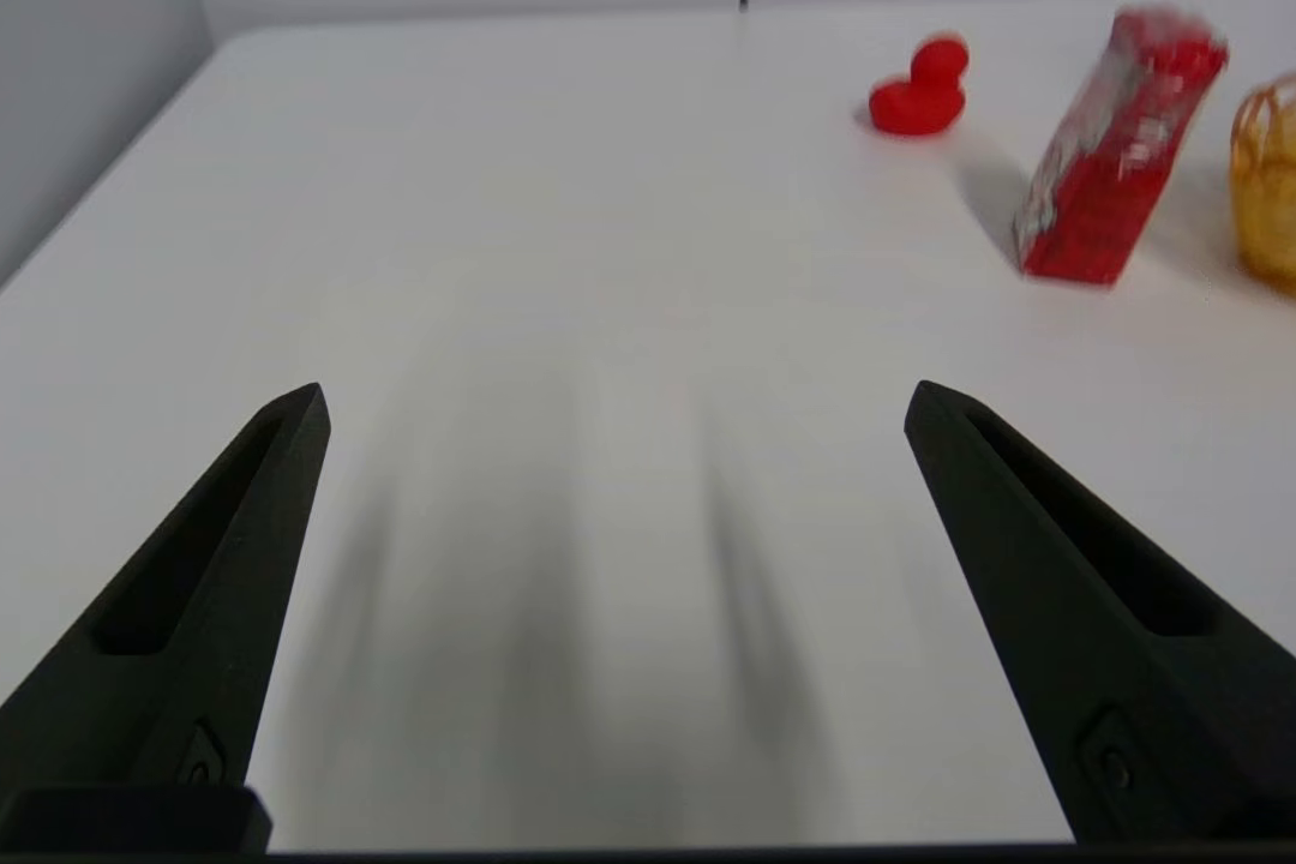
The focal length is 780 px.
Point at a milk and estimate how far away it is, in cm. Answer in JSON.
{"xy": [1111, 150], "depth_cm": 26.7}
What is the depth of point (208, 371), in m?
0.29
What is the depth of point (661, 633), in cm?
20.5
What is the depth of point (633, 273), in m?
0.32
